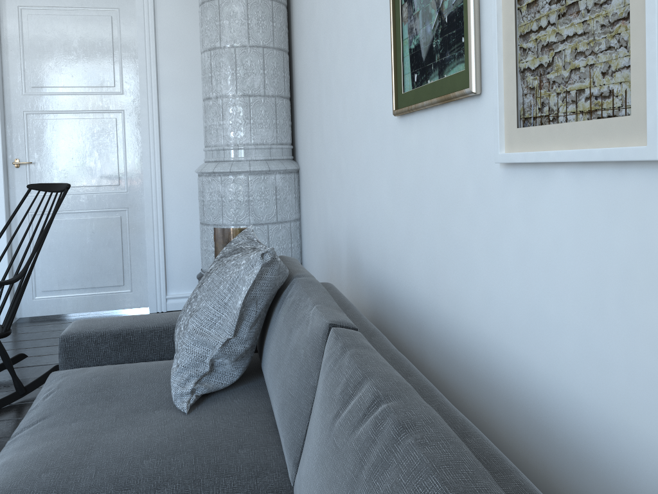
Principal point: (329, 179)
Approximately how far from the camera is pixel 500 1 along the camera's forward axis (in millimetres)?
1127

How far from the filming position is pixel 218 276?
177cm

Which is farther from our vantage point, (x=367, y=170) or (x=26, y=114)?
(x=26, y=114)

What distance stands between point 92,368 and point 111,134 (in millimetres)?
2487

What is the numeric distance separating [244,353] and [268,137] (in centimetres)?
214

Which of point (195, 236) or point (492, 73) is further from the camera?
point (195, 236)

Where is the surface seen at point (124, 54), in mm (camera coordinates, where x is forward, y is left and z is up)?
(4129, 1493, 912)

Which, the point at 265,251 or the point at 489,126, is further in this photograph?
the point at 265,251

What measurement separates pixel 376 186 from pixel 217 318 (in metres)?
0.75

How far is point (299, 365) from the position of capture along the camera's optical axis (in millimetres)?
1352

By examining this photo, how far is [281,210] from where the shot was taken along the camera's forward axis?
3.69m

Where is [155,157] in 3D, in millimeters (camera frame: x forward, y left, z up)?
(4120, 1261, 157)

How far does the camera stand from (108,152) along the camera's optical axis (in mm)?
4127

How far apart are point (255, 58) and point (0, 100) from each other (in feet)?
6.01

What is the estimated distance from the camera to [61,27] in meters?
4.04

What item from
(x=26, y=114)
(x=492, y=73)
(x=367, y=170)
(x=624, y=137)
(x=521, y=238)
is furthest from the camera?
(x=26, y=114)

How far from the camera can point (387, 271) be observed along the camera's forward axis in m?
1.98

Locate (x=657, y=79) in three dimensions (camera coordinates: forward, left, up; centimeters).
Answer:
(73, -42, 13)

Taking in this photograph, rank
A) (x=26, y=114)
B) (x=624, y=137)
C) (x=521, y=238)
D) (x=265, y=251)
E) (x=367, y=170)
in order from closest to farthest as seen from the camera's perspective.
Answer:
(x=624, y=137), (x=521, y=238), (x=265, y=251), (x=367, y=170), (x=26, y=114)

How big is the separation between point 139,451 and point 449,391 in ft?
2.60

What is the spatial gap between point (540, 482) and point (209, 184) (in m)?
2.90

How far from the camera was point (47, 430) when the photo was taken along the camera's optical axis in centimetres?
155

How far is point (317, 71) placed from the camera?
3.09 meters
